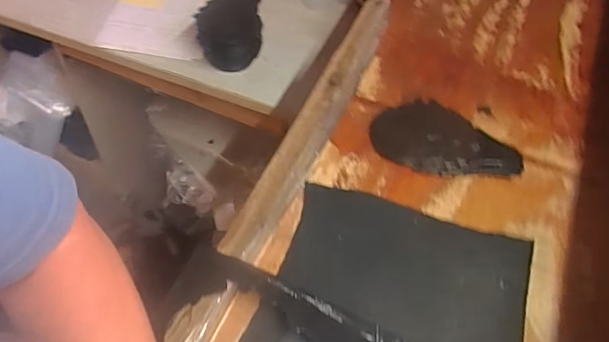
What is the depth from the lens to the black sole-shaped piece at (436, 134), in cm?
52.5
